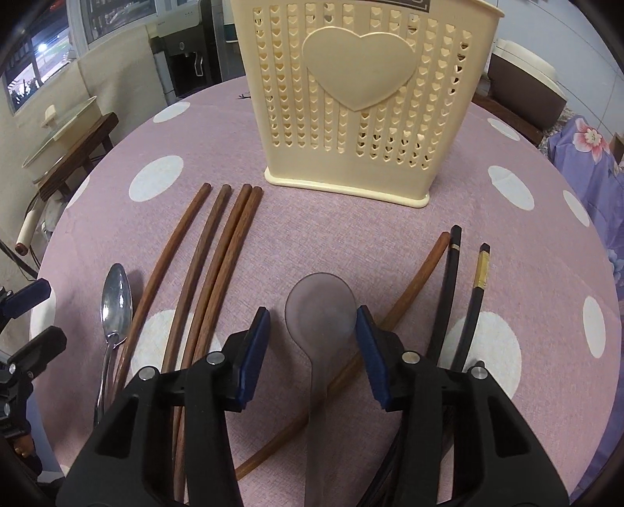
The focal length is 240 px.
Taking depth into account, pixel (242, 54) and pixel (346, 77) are 61 millimetres apart.
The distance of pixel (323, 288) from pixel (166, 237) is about 124 millimetres.
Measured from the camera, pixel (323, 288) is 133 millimetres away.
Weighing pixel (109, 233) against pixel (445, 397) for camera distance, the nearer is pixel (445, 397).
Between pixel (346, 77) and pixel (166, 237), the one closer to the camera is pixel (346, 77).
